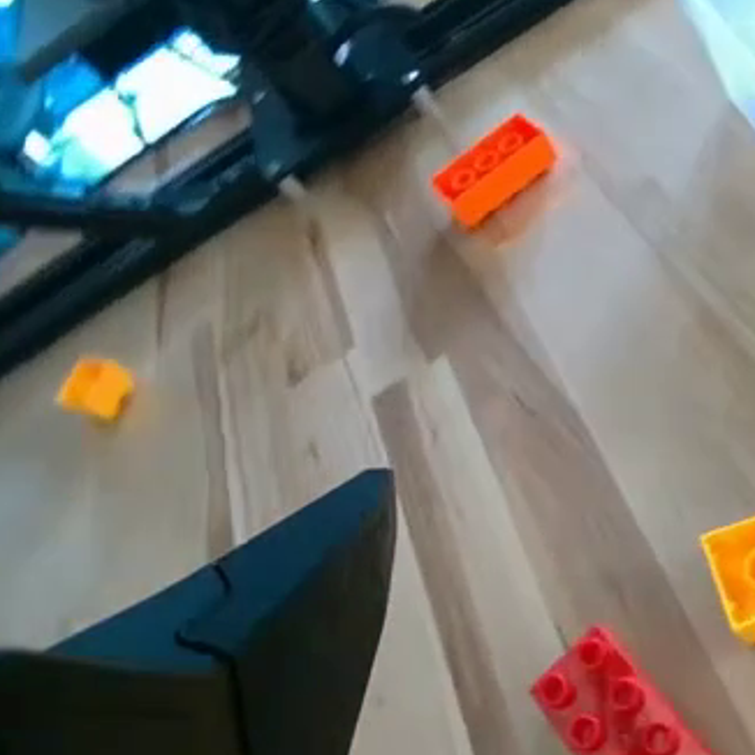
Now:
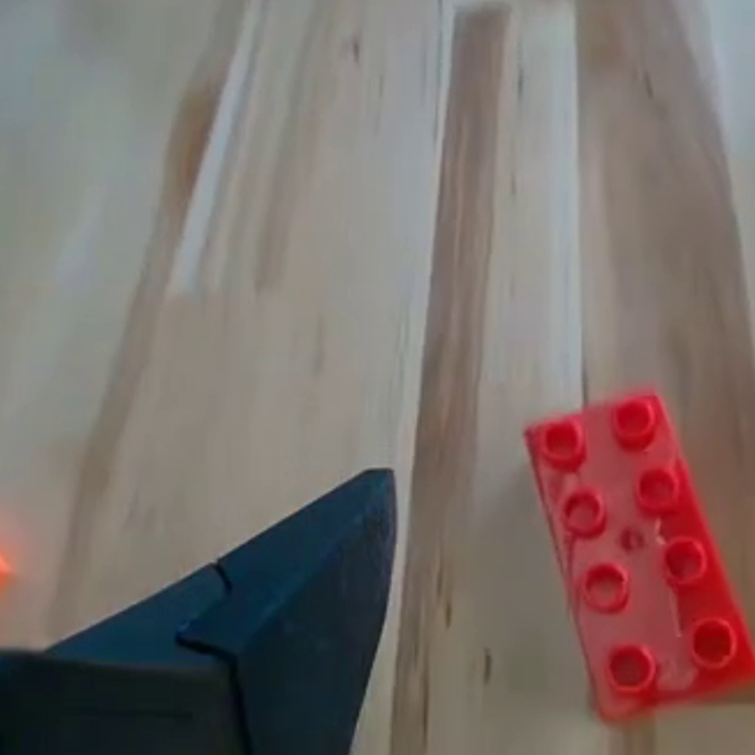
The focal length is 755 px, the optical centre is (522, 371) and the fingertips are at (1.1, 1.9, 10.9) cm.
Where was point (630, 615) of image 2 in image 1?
out of view
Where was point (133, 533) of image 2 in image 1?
out of view
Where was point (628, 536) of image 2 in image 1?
[619, 737]
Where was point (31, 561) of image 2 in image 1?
out of view
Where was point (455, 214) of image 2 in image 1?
[427, 547]
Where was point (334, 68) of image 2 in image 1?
[303, 468]
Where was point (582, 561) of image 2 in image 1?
out of view
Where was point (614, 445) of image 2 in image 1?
[588, 677]
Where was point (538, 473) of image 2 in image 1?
[549, 718]
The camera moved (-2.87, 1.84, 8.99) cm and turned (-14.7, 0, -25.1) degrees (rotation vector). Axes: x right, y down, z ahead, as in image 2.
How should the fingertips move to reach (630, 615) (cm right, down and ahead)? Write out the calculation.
Same point in image 1: out of view, so can't triangulate
Depth ≈ 14.8 cm
Right of the camera = (x − centre x) × depth / focal length = (630 − 522) × 14.8 / 755 = 2.1 cm
Down from the camera = (y − centre y) × depth / focal length = (615 − 371) × 14.8 / 755 = 4.8 cm
From the fingertips = (right, down, depth) − fingertips = (2.1, 4.8, 14.8) − (1.1, 1.9, 10.9) = (1.0, 2.9, 3.9) cm
Between the fingers? no
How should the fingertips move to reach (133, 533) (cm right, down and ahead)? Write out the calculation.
Same point in image 1: out of view, so can't triangulate
Depth ≈ 19.9 cm
Right of the camera = (x − centre x) × depth / focal length = (133 − 522) × 19.9 / 755 = -10.3 cm
Down from the camera = (y − centre y) × depth / focal length = (533 − 371) × 19.9 / 755 = 4.3 cm
From the fingertips = (right, down, depth) − fingertips = (-10.3, 4.3, 19.9) − (1.1, 1.9, 10.9) = (-11.4, 2.4, 9.0) cm
Between the fingers? no
